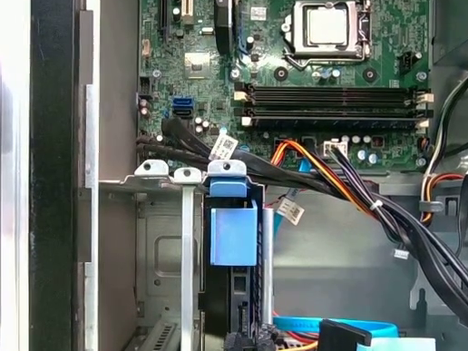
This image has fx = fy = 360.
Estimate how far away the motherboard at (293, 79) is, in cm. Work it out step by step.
True size ≈ 24.4 cm
Edges: (140, 79), (429, 79)
Size in the image = 429 − 140 = 289 px
Depth = focal length × true size / size in the image = 360 × 24.4 / 289 = 30.4 cm
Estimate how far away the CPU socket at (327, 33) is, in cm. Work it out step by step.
True size ≈ 7.2 cm
Edges: (284, 35), (369, 32)
Size in the image = √((369 − 284)² + (35 − 32)²) = 85 px
Depth = focal length × true size / size in the image = 360 × 7.2 / 85 = 30.5 cm
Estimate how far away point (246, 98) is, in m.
0.286
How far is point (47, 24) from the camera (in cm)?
14.6
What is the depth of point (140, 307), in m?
0.315
